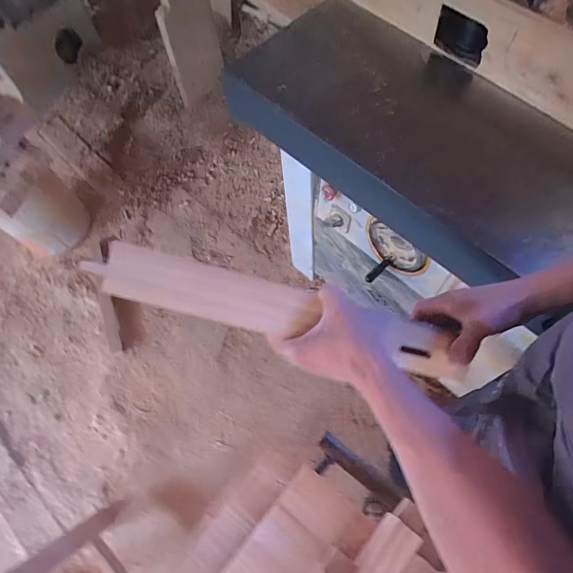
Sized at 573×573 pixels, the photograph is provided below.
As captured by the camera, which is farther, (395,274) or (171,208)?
(171,208)

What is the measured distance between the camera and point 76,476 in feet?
4.10

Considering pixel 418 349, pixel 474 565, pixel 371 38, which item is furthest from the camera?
pixel 371 38

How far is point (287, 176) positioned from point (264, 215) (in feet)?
1.36

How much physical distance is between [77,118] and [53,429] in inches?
49.90

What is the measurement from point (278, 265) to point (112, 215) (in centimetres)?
69.0

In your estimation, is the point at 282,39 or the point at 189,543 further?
the point at 189,543

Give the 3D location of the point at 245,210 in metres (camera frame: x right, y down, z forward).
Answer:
(-0.165, -0.302, 1.636)

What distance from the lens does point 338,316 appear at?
42.8 centimetres

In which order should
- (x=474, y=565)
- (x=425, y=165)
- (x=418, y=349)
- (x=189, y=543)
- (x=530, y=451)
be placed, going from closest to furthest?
(x=474, y=565), (x=530, y=451), (x=418, y=349), (x=425, y=165), (x=189, y=543)

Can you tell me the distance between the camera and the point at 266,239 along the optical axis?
158.2 cm

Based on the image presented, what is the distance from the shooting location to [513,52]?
714 mm

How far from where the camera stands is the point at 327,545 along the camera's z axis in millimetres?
532

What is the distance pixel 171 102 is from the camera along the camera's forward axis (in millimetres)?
1748

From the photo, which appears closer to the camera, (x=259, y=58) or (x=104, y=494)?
(x=259, y=58)

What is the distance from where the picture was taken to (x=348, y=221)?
101.4 cm

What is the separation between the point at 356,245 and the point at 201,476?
84.7 centimetres

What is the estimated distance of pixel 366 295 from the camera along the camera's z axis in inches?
47.90

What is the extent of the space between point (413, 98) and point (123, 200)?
1239mm

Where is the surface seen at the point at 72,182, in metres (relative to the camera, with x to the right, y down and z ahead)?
(-0.869, -0.419, 1.674)

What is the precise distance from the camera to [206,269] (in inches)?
18.04

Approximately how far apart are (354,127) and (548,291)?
482 millimetres

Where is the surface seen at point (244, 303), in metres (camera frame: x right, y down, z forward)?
(-0.048, 0.019, 0.454)
